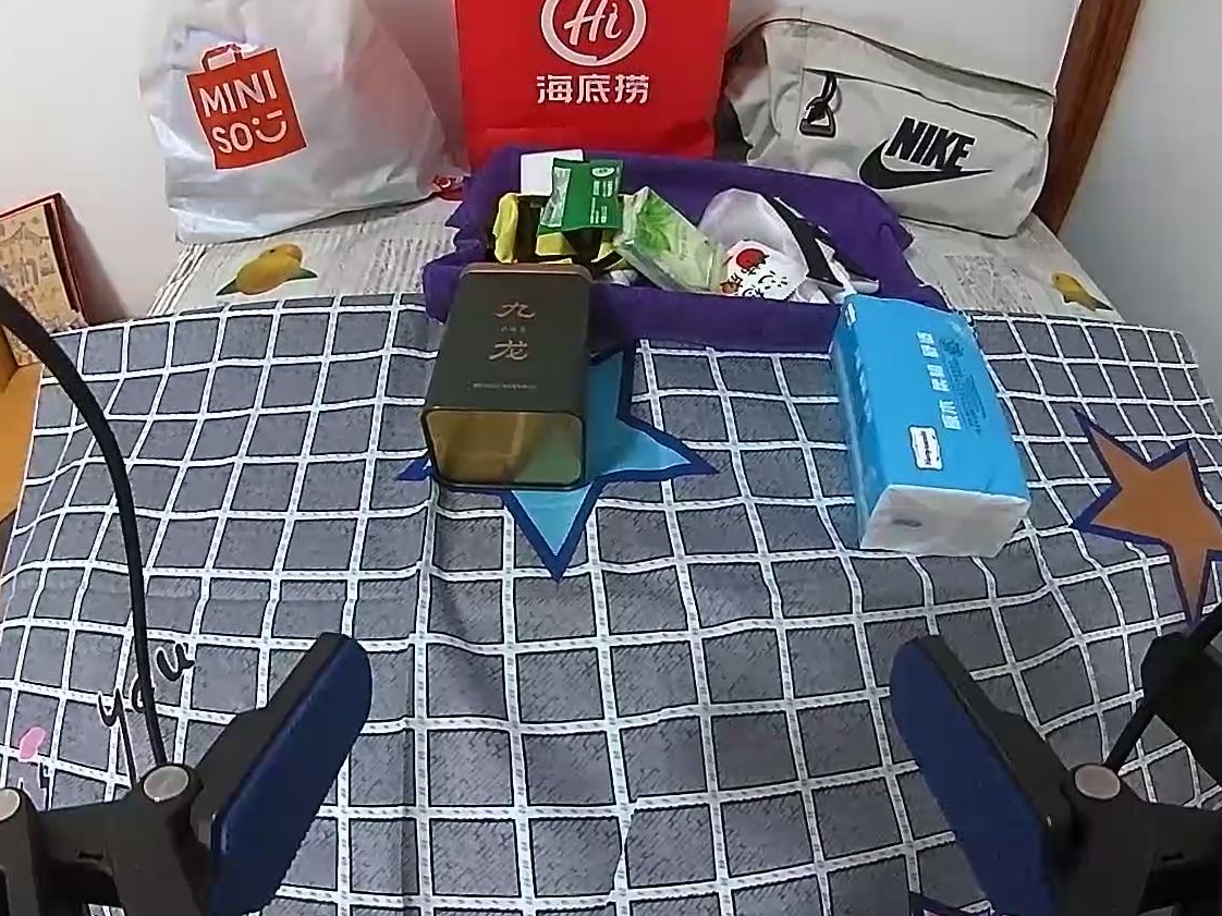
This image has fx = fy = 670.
In image coordinates where x increases rightward, what sign, negative or positive, does the horizontal displacement from the pale green pouch near (670, 236) to the grey pouch near (903, 136) have?
Answer: positive
A vertical partition drawn in the image halfway between the grey pouch near (903, 136) and the pale green pouch near (670, 236) splits the picture in two. Which part holds the grey pouch near (903, 136): right or left?
Answer: right
